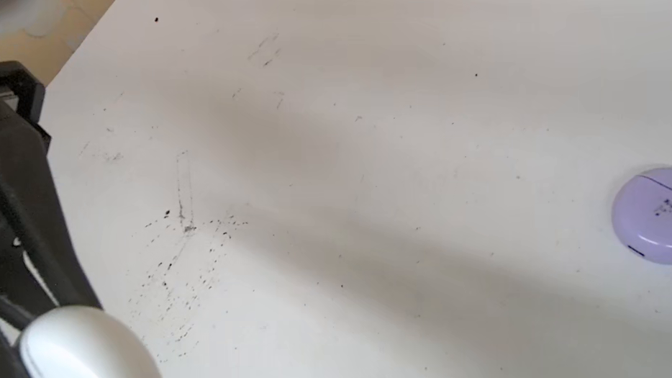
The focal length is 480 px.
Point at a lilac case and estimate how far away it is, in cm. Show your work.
Pixel: (669, 214)
Edges: (671, 167), (671, 265)
Size in pixels = 265 − 167 = 98 px
Actual size ≈ 4.9 cm
Distance from the camera = focal length × actual size ÷ size in pixels = 480 × 4.9 ÷ 98 = 24.0 cm
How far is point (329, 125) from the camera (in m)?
0.391
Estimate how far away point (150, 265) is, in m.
0.391
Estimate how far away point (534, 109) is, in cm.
32.7
